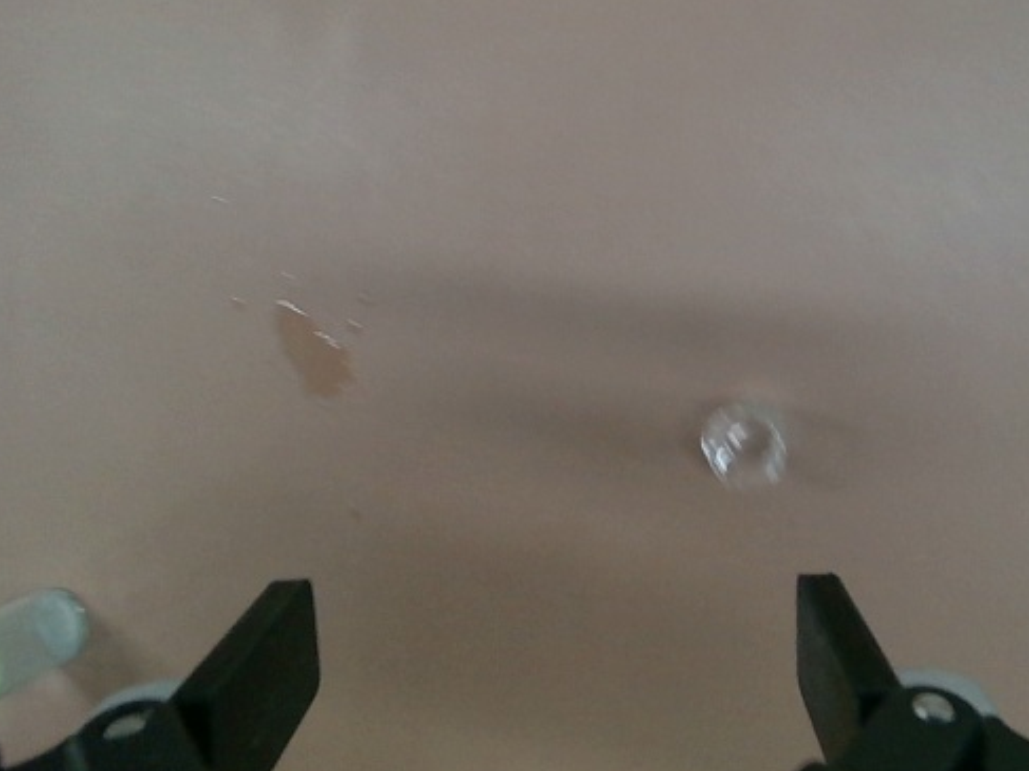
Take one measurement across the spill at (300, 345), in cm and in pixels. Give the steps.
Physical span ≈ 8.4 cm
Opposite edges: (274, 319), (343, 387)
Span in pixels = sqrt((343 - 274)^2 + (387 - 319)^2) = 97 px
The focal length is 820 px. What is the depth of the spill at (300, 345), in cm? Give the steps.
Distance = focal length * physical span / span in pixels = 820 * 8.4 / 97 = 71.0 cm
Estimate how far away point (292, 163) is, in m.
0.668
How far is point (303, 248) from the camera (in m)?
0.670
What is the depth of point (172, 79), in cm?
69.4
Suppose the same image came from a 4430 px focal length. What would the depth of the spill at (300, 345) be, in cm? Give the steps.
Distance = focal length * physical span / span in pixels = 4430 * 8.4 / 97 = 383.6 cm
